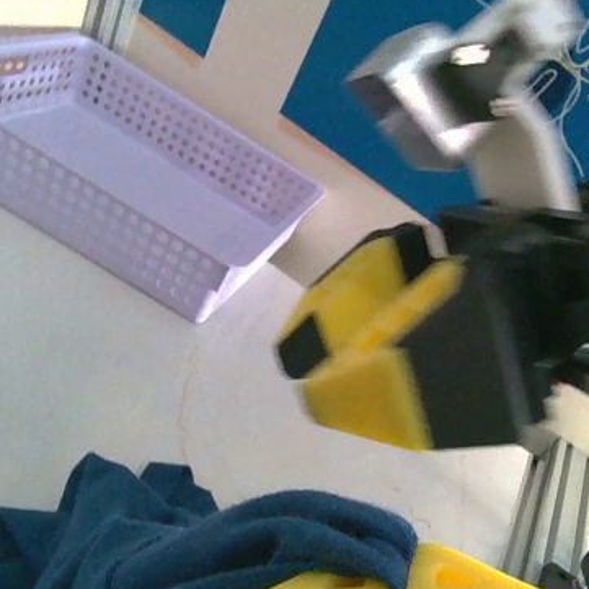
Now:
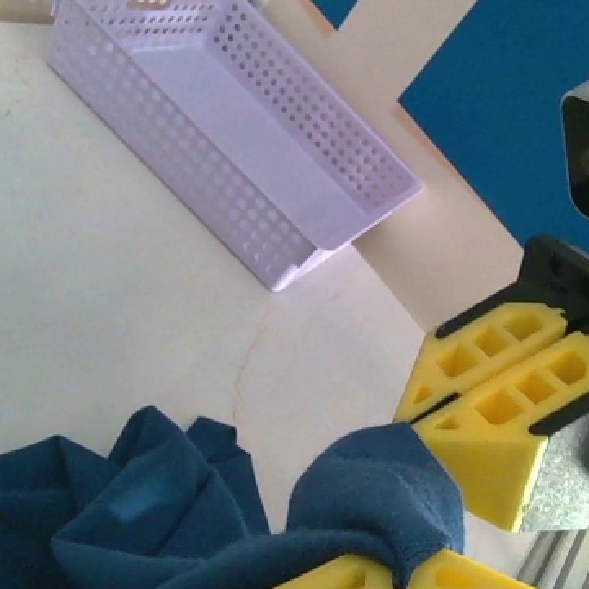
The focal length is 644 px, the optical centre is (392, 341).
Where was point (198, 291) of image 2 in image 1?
[119, 338]
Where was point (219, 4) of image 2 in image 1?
[79, 57]
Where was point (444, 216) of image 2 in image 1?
[353, 214]
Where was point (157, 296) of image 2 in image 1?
[76, 352]
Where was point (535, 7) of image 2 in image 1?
out of view
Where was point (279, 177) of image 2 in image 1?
[180, 212]
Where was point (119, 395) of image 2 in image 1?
[57, 457]
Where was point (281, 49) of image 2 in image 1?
[153, 88]
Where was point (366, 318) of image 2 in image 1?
hidden
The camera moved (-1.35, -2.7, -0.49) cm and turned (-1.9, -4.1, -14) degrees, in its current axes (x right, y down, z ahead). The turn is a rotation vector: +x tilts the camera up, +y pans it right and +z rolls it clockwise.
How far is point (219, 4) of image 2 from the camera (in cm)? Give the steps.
In image 1: (79, 57)
Lens distortion: small
Corrected for the turn = (79, 57) rotated by (1.9, 4.1, 14) degrees = (208, -22)
Parallax in y = -22 - 4 = -26 px
Pixels from centre = -22 - 341 = -363 px
Depth = (focal length · move down - pixels from centre · move ahead) / parallax = (644 · (-2.7) - (-363) · (-0.49)) / (-26) = (-1738.8 - 177.87) / (-26) = -1916.67 / (-26) = 73.7 cm
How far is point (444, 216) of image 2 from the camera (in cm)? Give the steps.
In image 1: (353, 214)
Lens distortion: small
Corrected for the turn = (353, 214) rotated by (1.9, 4.1, 14) degrees = (433, 192)
Parallax in y = 192 - 216 = -24 px
Pixels from centre = 192 - 341 = -149 px
Depth = (focal length · move down - pixels from centre · move ahead) / parallax = (644 · (-2.7) - (-149) · (-0.49)) / (-24) = (-1738.8 - 73.01) / (-24) = -1811.81 / (-24) = 75.5 cm
